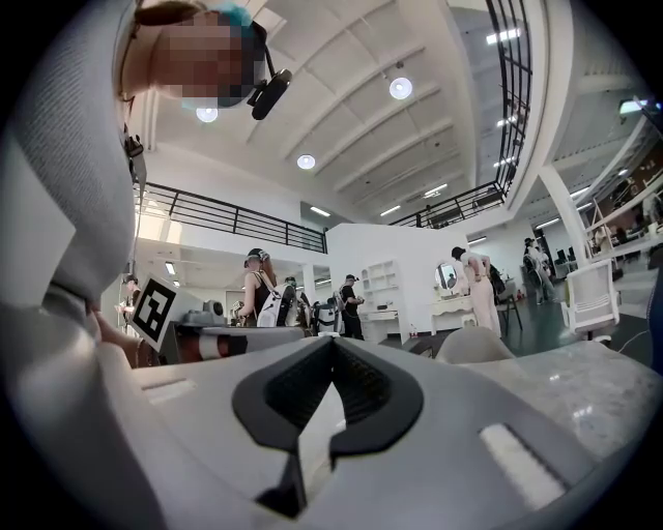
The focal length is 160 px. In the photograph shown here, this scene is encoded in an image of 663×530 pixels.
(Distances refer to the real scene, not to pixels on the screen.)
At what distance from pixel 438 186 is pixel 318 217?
5938 mm

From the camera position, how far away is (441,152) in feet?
16.192

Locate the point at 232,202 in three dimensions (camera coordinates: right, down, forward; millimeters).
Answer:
(-2686, -1498, 3513)

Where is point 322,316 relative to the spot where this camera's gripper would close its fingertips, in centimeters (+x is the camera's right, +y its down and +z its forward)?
(-28.4, 125.9, 336.3)

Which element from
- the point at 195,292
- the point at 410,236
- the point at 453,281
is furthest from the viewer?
the point at 195,292

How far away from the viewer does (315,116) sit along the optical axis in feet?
12.274

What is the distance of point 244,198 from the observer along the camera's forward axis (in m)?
3.819

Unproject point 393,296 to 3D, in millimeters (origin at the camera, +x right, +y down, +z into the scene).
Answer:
(1385, 889, 3556)

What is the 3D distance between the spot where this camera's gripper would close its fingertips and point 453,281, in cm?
368.8

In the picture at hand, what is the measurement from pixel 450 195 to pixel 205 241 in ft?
31.964

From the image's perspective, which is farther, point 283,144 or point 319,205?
point 319,205

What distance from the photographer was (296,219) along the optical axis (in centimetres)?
510.4

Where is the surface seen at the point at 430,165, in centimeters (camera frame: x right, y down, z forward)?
(403.6, -401.8, 542.0)

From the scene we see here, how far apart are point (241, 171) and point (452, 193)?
9.008 meters

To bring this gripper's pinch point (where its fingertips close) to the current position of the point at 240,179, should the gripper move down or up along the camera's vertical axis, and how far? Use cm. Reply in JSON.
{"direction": "up", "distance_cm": 236.4}

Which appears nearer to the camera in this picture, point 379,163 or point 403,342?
point 403,342

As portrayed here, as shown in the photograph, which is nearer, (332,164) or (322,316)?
(322,316)

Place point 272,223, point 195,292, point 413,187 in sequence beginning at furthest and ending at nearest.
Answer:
1. point 413,187
2. point 195,292
3. point 272,223

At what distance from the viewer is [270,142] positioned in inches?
170.32

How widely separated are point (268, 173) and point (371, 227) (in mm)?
3804

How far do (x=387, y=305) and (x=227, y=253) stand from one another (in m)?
3.962

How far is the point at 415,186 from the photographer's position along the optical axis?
690.1cm

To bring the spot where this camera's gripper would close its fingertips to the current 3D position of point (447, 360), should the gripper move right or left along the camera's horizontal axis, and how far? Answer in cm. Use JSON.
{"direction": "right", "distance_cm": 56.3}

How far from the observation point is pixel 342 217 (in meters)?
7.078

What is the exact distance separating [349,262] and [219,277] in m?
4.965

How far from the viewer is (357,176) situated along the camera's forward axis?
6.208 metres

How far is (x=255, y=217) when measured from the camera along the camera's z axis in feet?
12.846
